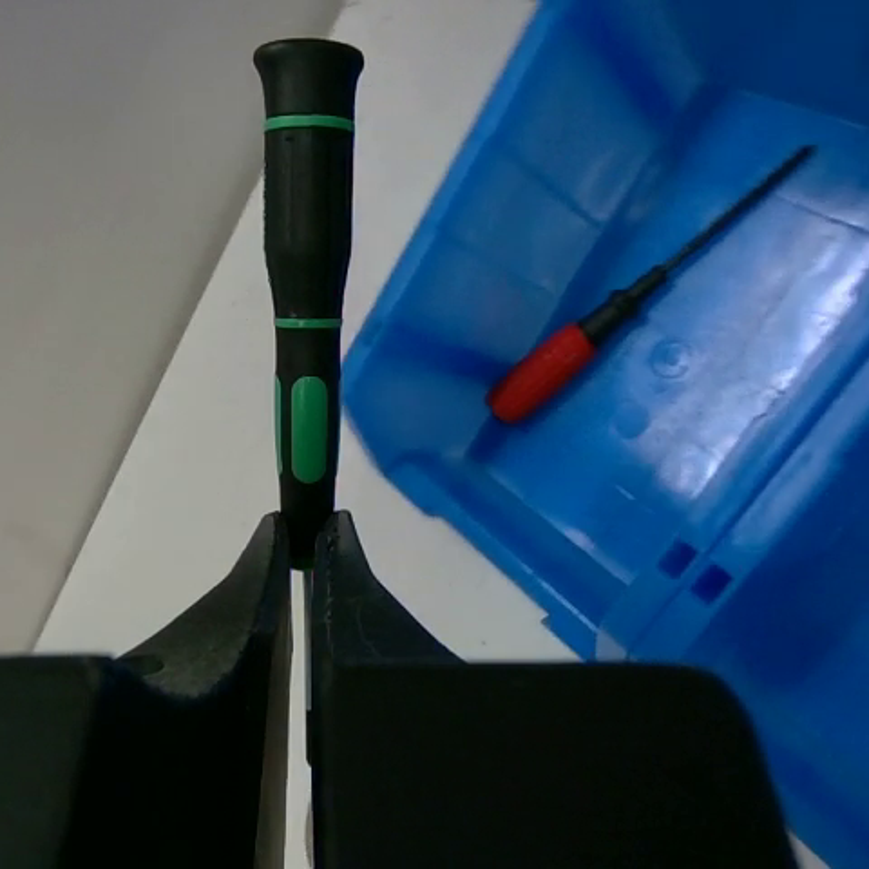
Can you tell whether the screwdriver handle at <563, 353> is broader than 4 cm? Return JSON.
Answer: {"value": false}
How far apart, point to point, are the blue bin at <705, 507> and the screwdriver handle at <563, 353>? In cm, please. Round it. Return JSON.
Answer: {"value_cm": 14}
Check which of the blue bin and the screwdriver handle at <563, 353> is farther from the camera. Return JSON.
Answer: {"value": "screwdriver handle"}
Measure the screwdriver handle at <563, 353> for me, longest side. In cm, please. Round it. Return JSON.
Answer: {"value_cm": 5}
